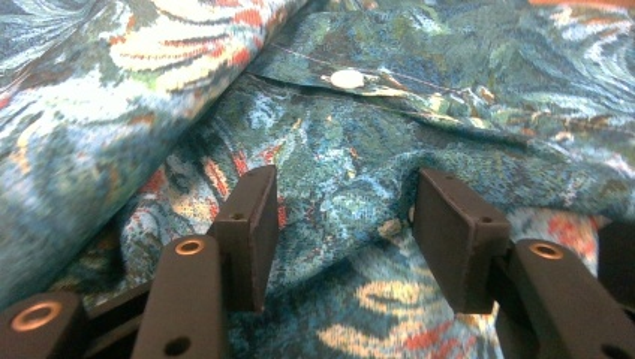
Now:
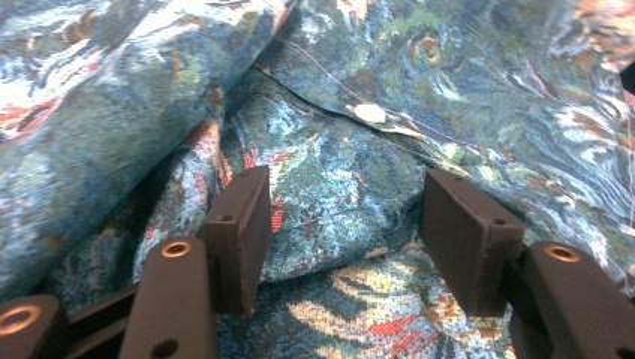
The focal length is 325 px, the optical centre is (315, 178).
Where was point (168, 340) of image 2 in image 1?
on the gripper
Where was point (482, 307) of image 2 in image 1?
on the gripper
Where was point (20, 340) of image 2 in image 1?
on the gripper
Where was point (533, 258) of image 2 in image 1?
on the gripper
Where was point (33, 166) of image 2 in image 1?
out of view
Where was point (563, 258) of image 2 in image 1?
on the gripper
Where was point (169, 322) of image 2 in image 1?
on the gripper
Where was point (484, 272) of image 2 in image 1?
on the gripper
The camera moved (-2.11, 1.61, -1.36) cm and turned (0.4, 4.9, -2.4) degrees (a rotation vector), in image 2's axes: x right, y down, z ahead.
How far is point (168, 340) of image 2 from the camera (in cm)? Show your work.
Same point in image 1: it moves with the camera, so can't triangulate
Depth by eye ~ 4.6 cm
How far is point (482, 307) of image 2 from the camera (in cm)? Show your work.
Same point in image 1: it moves with the camera, so can't triangulate
Depth by eye ~ 7.1 cm
